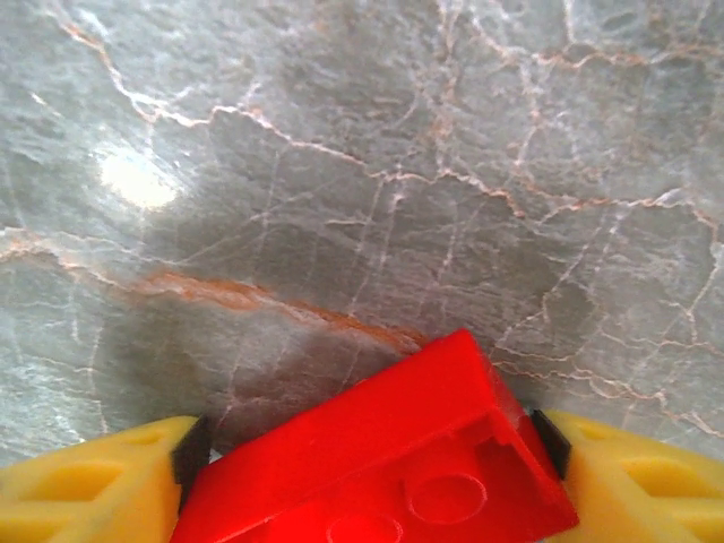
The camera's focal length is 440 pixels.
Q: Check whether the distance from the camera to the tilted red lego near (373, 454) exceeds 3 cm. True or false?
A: true
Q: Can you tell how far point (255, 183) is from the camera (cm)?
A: 7.0 cm
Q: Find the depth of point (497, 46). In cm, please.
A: 6.1 cm
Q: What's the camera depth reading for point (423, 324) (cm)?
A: 8.2 cm
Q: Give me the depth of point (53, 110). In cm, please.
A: 6.4 cm
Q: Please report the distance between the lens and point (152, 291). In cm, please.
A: 7.8 cm
